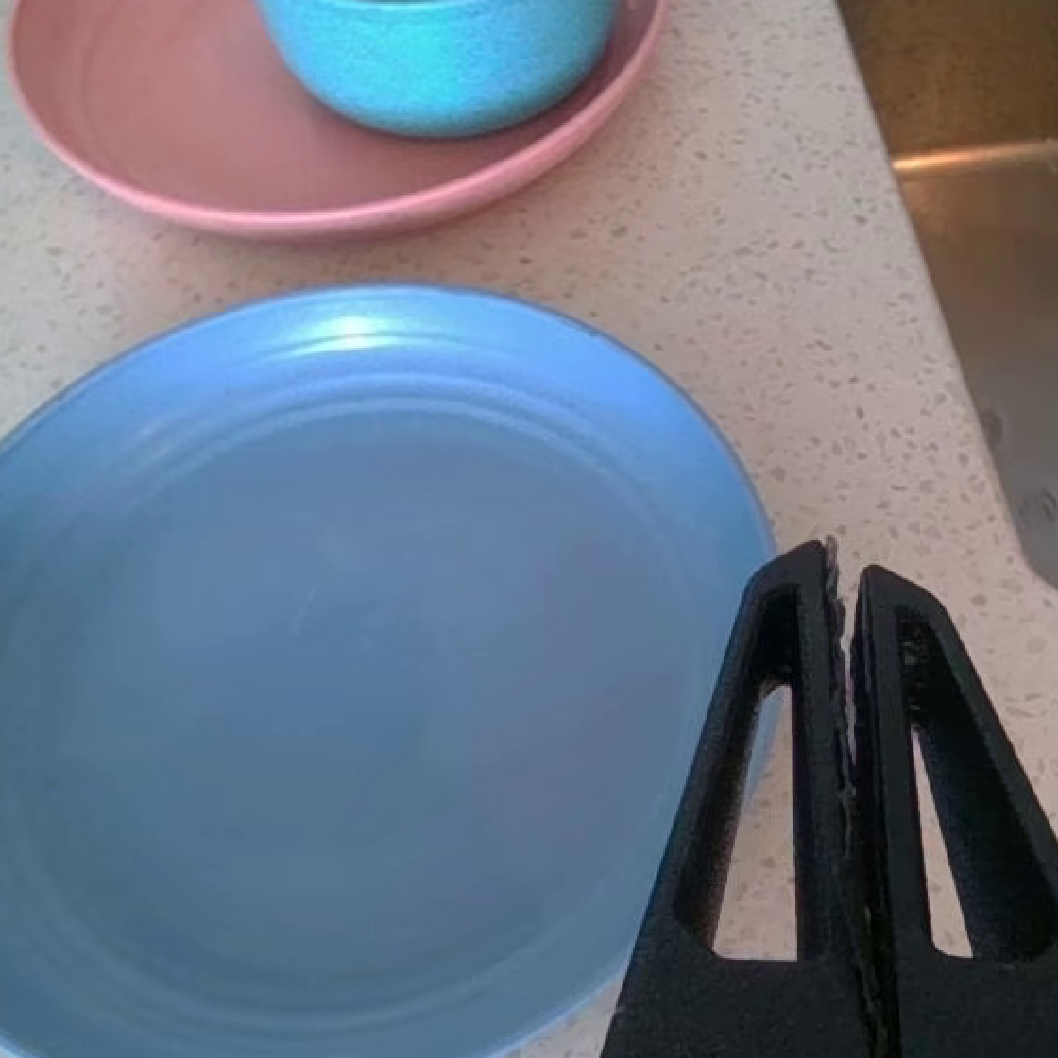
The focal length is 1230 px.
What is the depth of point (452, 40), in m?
0.338
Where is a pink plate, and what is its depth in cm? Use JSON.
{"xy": [167, 102], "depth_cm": 38.8}
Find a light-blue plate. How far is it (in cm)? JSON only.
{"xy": [301, 641], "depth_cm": 30.0}
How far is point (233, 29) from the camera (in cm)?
40.6
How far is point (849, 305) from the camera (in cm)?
35.6
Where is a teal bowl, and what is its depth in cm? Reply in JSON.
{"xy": [435, 40], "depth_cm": 33.6}
